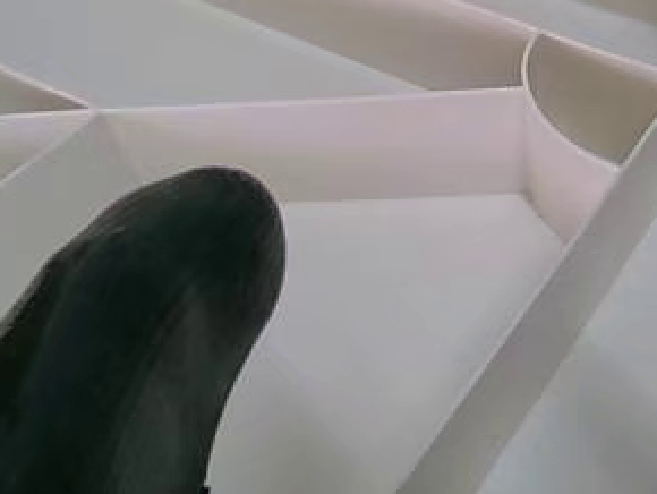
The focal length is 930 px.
From the viewpoint of this photo, pixel (565, 78) is 21 cm away.
The z-distance from the camera to pixel (411, 257) is 21 cm.
The distance from the camera to pixel (132, 44) exceeds that to pixel (28, 132) by 5 cm.
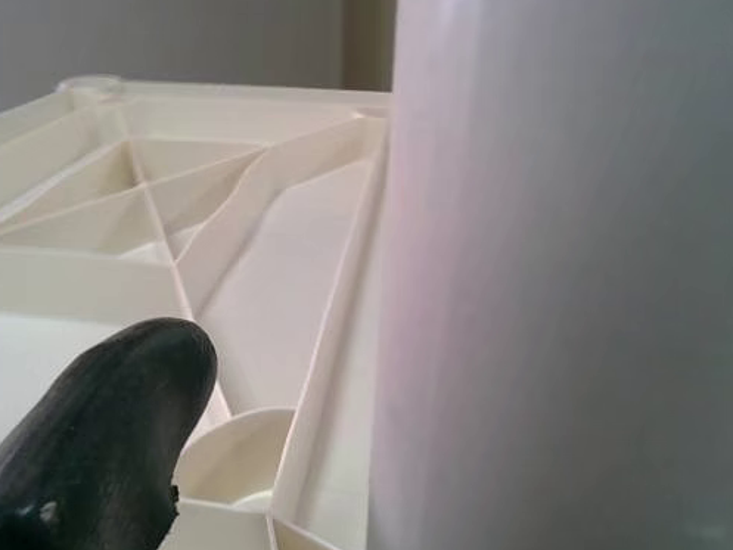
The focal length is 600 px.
From the viewpoint of this photo, pixel (249, 233) is 29 cm away.
The z-distance from the camera to pixel (136, 543) is 6 cm.
The distance from the camera to pixel (185, 353) exceeds that to pixel (95, 468) by 2 cm.
